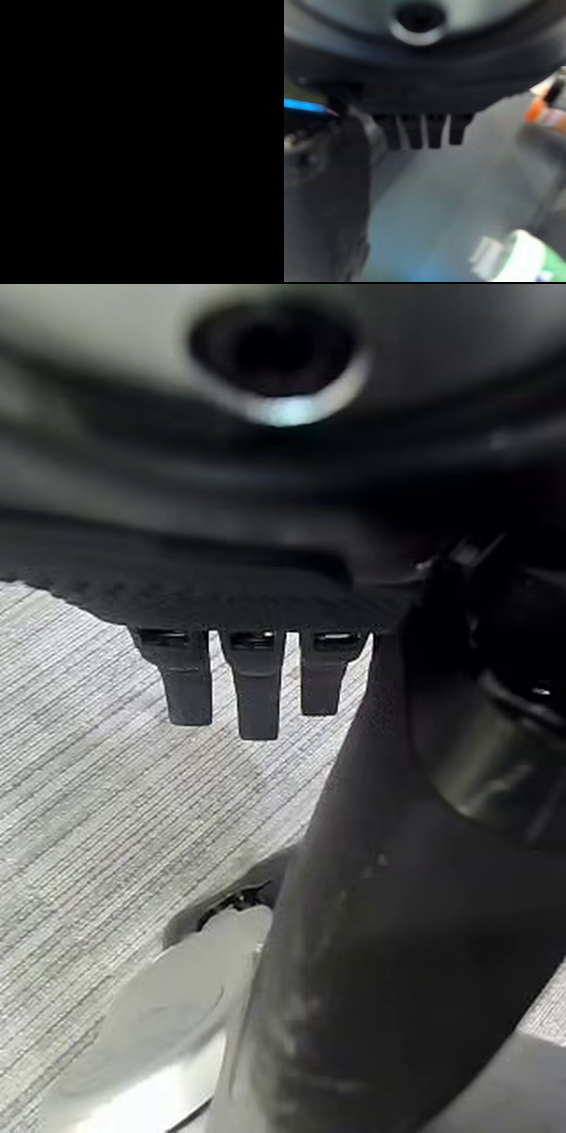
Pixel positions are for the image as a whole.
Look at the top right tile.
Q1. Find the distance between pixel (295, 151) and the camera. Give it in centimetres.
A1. ~5.3 cm

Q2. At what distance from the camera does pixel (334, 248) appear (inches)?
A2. ~2.8 in

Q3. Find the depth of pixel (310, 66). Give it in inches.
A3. ~2.0 in

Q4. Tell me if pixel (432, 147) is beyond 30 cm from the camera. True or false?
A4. false

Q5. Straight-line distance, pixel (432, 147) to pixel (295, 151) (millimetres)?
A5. ~84 mm

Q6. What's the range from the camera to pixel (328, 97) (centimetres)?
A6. ~6.4 cm

